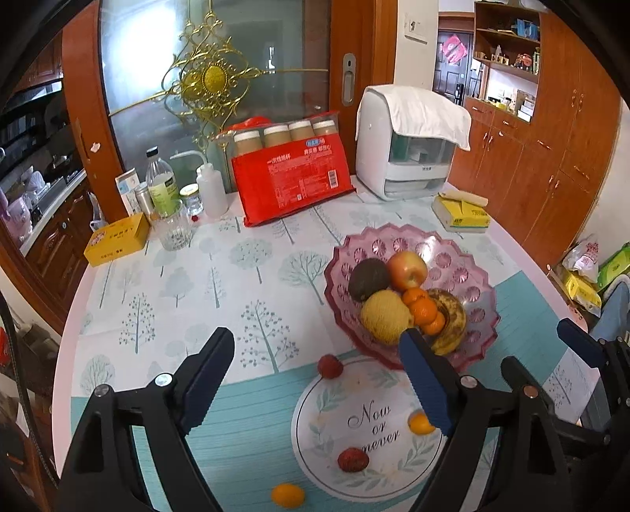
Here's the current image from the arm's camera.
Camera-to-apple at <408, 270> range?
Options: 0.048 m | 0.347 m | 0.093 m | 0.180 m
0.347 m

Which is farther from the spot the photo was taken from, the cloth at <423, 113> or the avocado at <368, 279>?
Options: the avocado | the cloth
the cloth

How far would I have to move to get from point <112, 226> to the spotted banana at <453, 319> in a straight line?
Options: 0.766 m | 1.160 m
0.766 m

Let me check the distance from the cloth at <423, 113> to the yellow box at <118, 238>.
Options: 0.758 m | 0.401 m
0.758 m

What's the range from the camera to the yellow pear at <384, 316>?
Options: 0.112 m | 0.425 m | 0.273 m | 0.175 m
0.273 m

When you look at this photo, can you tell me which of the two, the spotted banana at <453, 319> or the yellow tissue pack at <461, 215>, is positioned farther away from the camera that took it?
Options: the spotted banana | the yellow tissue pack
the yellow tissue pack

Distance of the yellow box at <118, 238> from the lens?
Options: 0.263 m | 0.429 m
0.429 m

